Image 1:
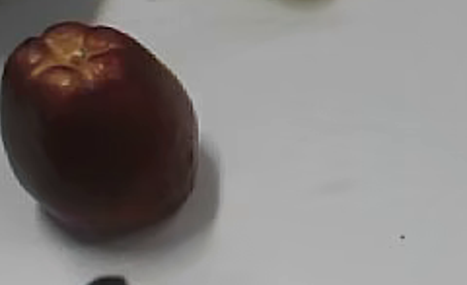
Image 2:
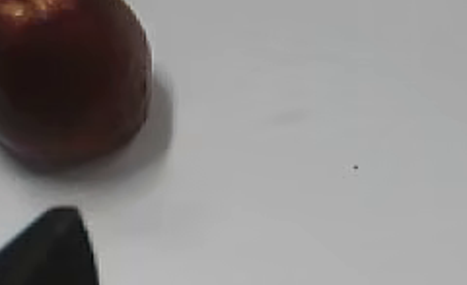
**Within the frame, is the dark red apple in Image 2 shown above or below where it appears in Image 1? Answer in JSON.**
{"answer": "above"}

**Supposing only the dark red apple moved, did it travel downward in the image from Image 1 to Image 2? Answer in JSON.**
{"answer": "no"}

